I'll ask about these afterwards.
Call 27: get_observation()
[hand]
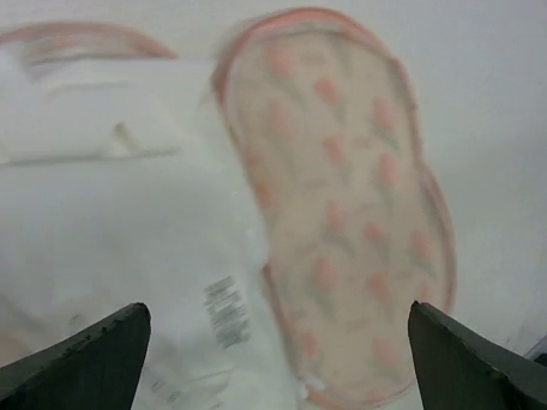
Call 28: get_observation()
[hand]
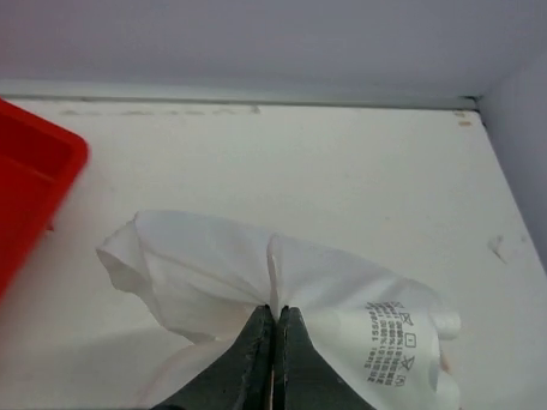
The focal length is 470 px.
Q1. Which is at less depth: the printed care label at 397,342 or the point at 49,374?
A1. The printed care label at 397,342

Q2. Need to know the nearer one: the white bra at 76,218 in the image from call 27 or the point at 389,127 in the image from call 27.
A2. The white bra at 76,218 in the image from call 27

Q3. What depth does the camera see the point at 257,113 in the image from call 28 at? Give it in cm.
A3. ~65.5 centimetres

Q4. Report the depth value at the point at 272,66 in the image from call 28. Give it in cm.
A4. ~65.0 centimetres

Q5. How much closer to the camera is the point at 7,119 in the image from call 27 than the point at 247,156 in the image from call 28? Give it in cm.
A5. 41.5 centimetres

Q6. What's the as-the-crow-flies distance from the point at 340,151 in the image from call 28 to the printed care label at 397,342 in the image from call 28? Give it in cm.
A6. ~53.6 centimetres

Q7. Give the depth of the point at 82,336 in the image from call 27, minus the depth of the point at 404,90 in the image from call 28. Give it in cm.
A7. -66.8 centimetres

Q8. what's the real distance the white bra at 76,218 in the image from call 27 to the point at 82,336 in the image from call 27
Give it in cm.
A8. ~11.4 centimetres

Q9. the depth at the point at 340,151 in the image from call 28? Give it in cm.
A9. ~68.1 centimetres

